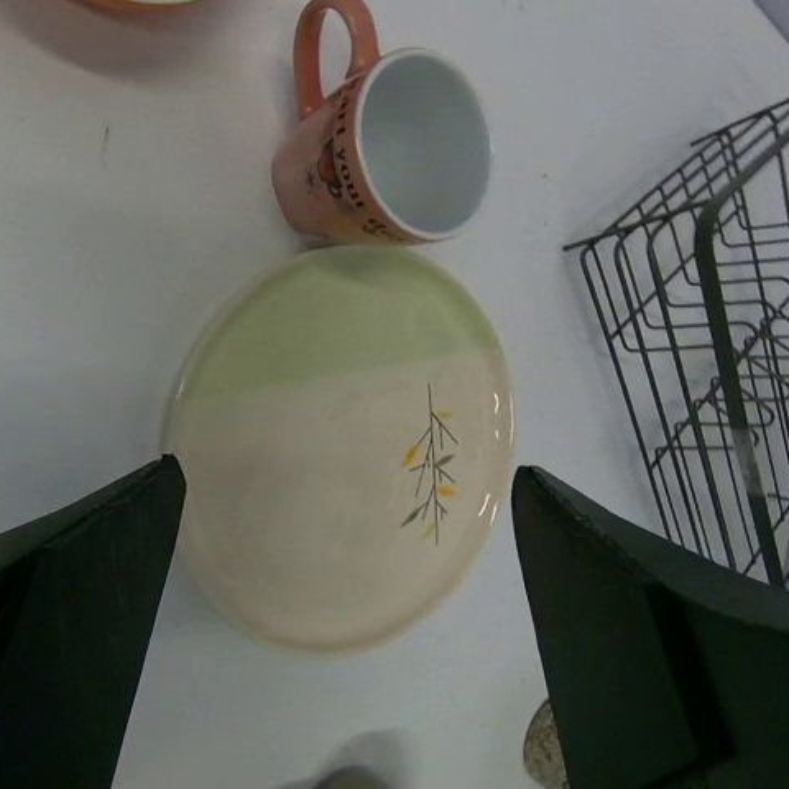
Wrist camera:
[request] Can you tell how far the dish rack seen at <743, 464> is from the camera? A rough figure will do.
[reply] Approximately 36 cm.
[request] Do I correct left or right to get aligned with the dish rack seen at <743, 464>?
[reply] Right.
